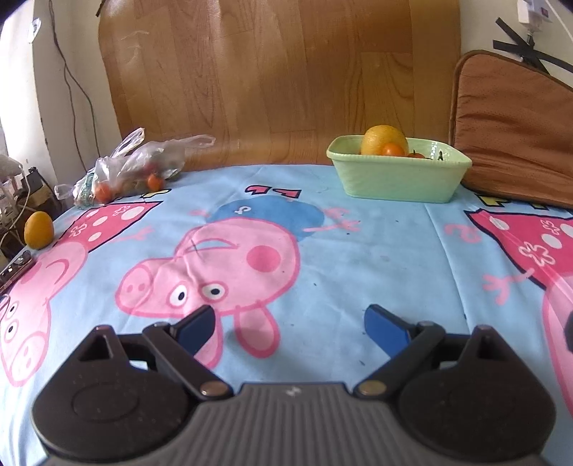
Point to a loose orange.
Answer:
(38,229)

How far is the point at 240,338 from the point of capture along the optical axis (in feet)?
0.490

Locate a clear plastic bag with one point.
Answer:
(136, 165)

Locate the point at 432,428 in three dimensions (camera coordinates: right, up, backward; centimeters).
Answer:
(2.9, -3.8, -4.1)

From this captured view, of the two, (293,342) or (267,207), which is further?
(267,207)

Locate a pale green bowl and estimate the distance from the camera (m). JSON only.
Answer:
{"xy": [398, 179], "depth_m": 0.260}

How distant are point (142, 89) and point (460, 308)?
26.23 inches

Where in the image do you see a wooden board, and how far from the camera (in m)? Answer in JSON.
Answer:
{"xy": [279, 72], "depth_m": 0.387}

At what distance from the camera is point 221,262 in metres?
0.214

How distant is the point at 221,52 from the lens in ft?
1.246

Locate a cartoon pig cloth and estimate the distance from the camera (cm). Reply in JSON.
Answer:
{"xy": [322, 251], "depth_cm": 21.3}

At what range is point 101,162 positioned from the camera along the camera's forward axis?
0.389 m

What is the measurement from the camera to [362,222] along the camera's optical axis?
247mm

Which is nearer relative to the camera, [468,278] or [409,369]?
[409,369]

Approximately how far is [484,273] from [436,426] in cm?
17.0

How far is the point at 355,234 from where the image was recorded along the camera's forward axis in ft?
0.751

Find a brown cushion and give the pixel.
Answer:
[516,129]

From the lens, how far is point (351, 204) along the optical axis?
279 millimetres

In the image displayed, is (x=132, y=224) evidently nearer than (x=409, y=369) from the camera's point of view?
No

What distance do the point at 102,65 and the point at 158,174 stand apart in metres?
0.397

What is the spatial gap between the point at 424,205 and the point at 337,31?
0.307m

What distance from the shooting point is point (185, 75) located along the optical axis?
1.383 ft

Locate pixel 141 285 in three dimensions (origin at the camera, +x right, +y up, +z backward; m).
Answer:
(-0.127, -0.033, -0.197)
